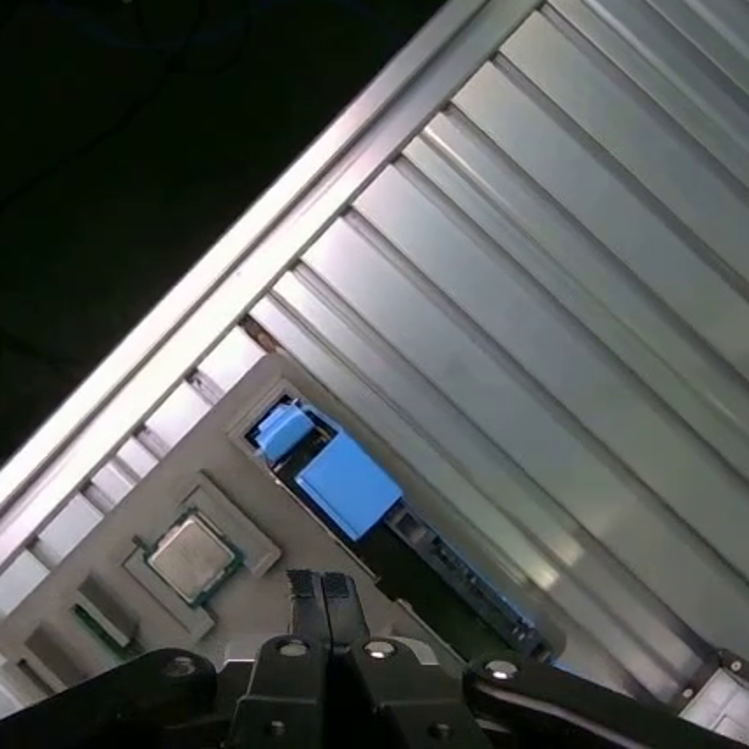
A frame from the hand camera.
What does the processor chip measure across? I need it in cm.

The processor chip: about 3.5 cm.

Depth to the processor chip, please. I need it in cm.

The depth is 33.8 cm.

